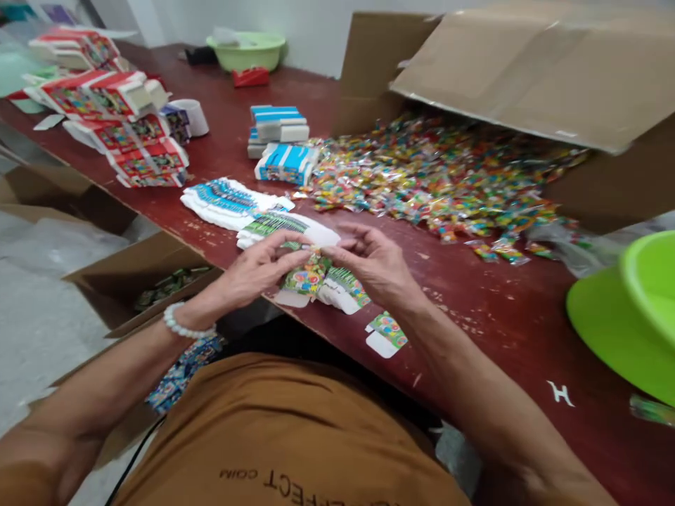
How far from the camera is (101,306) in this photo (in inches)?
26.90

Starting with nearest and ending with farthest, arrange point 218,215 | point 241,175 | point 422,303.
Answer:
point 422,303 < point 218,215 < point 241,175

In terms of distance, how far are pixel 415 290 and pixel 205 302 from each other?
20.5 cm

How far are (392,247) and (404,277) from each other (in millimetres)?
44

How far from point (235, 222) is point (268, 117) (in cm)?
35.7

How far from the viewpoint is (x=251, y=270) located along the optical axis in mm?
212

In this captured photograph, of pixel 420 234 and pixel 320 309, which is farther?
pixel 420 234

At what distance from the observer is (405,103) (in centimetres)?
60.7

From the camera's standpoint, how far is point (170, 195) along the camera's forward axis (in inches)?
17.82

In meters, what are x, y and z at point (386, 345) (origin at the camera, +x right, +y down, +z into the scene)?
(0.070, 0.186, 0.360)

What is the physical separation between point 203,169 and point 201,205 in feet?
0.676

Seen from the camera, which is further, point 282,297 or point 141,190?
point 141,190

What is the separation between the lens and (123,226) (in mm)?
1066

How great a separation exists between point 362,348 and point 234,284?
25.1cm

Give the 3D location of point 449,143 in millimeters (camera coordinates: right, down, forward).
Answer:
(245, -330, 560)

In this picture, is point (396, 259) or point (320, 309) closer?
point (396, 259)

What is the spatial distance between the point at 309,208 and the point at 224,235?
20.6cm

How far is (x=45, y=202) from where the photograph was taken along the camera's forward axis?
31.03 inches

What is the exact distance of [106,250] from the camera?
2.941 ft

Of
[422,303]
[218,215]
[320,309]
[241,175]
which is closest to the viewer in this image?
[422,303]

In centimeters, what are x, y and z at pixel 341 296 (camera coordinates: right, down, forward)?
(0.3, 9.5, 37.3)

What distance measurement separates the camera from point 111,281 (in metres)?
0.675

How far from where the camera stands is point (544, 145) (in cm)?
55.7
